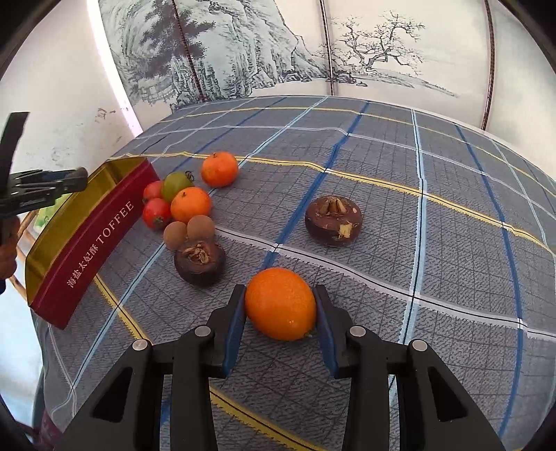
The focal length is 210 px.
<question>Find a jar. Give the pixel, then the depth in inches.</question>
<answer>not in frame</answer>
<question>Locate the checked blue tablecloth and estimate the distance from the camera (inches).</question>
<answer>[434, 173], 7.6 inches</answer>
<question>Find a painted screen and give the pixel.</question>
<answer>[313, 52]</answer>
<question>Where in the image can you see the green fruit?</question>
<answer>[176, 185]</answer>
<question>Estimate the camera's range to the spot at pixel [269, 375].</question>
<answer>3.9 inches</answer>
